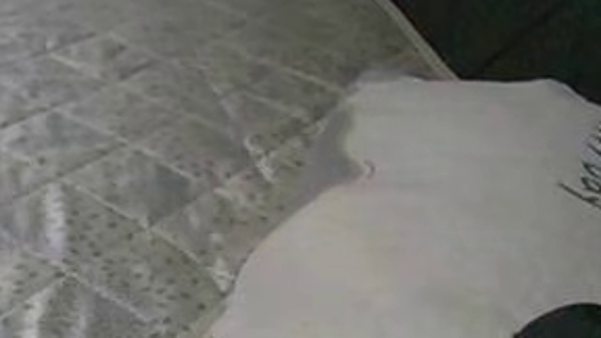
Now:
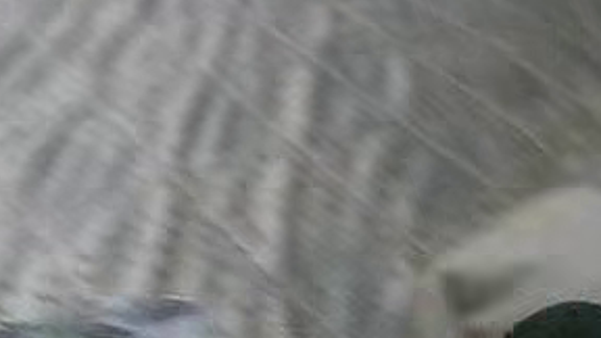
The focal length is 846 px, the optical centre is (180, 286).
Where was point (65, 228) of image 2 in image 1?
out of view
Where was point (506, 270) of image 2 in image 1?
out of view
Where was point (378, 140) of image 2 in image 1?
[42, 298]
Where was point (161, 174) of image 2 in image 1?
out of view
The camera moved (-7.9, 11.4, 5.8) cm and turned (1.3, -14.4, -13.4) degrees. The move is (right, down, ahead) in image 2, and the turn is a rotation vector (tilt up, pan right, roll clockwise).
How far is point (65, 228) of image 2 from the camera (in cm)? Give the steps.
Same point in image 1: out of view, so can't triangulate
Depth ≈ 44.8 cm
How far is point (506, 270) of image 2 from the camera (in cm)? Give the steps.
Same point in image 1: out of view, so can't triangulate
Depth ≈ 32.1 cm
